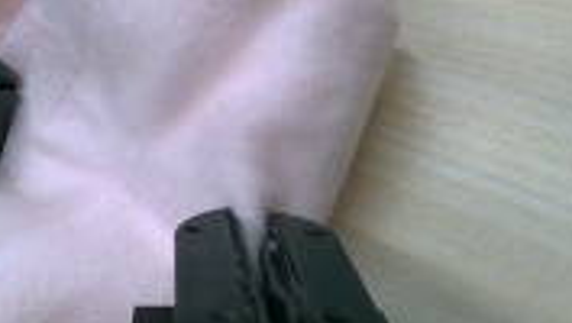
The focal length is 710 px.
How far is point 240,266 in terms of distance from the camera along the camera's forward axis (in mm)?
85

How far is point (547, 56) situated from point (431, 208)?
0.03 metres

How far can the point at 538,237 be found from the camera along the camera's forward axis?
0.11 metres

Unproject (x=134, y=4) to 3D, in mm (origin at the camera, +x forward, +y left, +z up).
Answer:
(95, 21, 21)

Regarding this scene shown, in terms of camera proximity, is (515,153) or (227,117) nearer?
(227,117)

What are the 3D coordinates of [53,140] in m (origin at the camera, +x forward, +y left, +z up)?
(0.110, 0.038, 0.003)

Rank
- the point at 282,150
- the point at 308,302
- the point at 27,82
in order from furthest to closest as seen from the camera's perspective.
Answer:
1. the point at 27,82
2. the point at 282,150
3. the point at 308,302

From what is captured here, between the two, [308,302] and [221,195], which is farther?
[221,195]

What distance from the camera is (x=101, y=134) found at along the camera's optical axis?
0.340 ft

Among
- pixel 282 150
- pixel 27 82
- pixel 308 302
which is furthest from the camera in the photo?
pixel 27 82

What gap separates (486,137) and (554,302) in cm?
3.0

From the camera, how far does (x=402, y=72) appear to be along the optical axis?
13.4 centimetres

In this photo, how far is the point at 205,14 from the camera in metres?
0.09

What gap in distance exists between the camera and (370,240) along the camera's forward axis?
0.12 meters

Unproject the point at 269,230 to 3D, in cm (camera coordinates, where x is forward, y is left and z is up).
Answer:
(9.2, 0.2, -0.9)

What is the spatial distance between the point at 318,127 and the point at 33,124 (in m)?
0.05

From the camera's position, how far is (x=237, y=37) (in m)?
0.09

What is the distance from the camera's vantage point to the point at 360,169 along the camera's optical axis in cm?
12.7

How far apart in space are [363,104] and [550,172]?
0.122 ft

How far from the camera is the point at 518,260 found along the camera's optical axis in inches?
4.43

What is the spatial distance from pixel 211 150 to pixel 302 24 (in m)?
0.02
